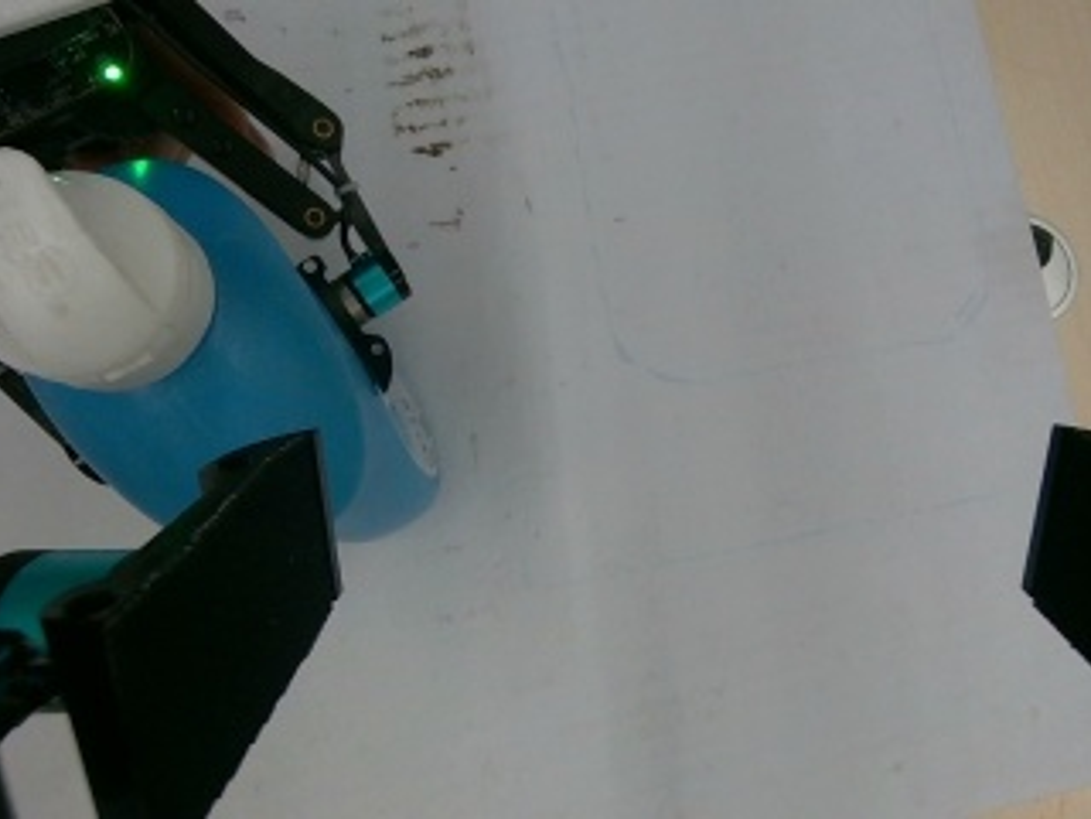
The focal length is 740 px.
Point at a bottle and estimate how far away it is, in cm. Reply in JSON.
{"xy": [131, 295], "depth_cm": 11.1}
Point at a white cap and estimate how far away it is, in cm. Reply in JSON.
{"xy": [80, 271], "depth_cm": 10.6}
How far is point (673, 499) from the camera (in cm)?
31.1
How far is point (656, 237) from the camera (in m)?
0.33
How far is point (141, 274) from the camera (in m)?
0.11
